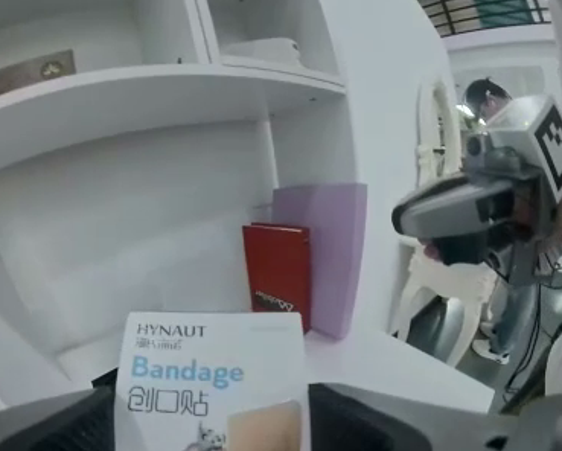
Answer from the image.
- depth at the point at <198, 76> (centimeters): 27.5
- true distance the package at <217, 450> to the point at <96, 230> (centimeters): 50.8
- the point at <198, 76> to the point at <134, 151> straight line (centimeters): 26.5
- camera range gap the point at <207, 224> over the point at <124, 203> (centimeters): 13.6
